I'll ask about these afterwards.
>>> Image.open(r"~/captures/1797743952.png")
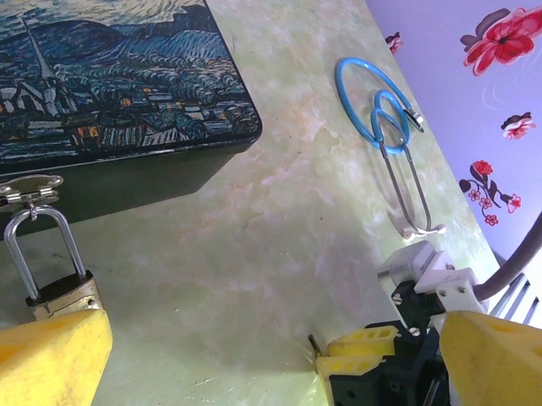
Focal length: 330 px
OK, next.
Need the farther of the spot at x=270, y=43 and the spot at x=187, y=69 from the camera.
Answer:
The spot at x=270, y=43.
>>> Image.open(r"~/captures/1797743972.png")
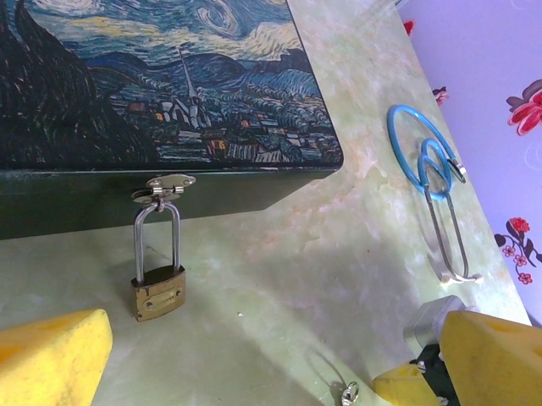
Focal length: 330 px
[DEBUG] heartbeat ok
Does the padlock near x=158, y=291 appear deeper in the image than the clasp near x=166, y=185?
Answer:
Yes.
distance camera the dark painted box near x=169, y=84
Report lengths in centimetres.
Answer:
About 16.1 cm.
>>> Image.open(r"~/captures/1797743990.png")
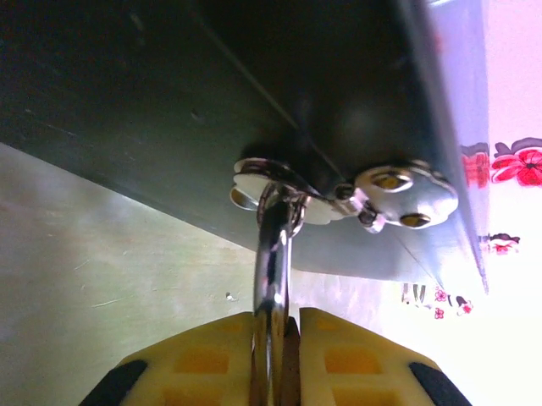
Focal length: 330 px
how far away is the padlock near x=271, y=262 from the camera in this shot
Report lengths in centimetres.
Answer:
About 6.9 cm.
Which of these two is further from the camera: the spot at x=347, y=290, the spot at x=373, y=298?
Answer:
The spot at x=373, y=298.
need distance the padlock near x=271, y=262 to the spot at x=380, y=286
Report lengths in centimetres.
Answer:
About 25.7 cm.
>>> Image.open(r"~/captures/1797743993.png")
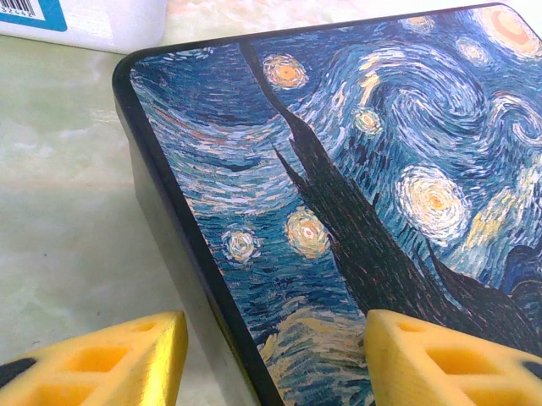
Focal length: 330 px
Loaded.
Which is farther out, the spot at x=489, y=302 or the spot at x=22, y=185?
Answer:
The spot at x=22, y=185.
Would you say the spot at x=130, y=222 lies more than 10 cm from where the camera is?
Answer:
Yes.
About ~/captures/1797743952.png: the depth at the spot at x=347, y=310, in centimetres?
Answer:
About 30.2 cm.
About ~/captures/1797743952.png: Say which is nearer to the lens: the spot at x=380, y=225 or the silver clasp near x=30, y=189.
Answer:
The silver clasp near x=30, y=189.
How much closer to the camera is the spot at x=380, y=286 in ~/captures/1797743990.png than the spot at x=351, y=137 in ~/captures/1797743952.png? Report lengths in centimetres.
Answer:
11.2 cm.
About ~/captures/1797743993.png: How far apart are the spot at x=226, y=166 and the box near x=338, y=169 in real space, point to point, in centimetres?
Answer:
About 3.9 cm.
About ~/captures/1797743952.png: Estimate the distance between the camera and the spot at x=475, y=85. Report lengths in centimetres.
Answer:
About 56.2 cm.
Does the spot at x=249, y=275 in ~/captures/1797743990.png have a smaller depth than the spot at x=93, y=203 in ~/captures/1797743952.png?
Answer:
Yes.
